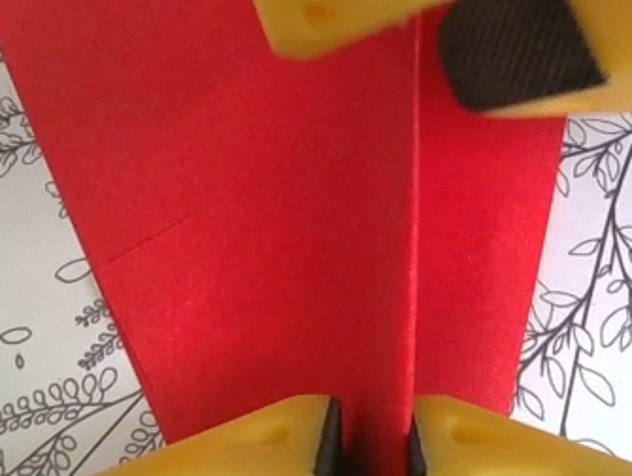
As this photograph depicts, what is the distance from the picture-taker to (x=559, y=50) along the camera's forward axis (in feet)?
0.288

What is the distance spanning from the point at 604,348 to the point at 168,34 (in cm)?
9.1

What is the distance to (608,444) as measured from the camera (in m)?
0.112

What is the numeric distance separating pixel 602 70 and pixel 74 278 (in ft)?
0.278

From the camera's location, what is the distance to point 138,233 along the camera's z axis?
0.398ft

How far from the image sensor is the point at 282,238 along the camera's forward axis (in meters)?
0.120

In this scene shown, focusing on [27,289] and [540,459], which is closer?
[540,459]

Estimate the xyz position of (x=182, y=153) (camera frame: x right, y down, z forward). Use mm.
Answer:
(-22, -14, 125)

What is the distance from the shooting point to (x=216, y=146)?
125 mm

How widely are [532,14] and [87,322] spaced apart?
0.264ft

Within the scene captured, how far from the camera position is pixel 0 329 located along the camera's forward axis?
11.7cm

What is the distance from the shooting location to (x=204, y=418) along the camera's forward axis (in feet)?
0.371

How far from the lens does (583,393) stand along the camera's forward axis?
11.5 cm

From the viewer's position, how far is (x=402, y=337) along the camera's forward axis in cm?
11.0

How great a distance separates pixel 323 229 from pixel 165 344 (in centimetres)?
3.0

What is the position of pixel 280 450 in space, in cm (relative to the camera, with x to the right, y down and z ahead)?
(-0.3, 2.1, 7.7)

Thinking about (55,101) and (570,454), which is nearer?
(570,454)

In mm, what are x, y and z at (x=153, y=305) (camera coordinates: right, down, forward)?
(-25, 10, 118)

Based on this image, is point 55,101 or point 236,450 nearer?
point 236,450

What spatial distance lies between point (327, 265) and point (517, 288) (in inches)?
1.23
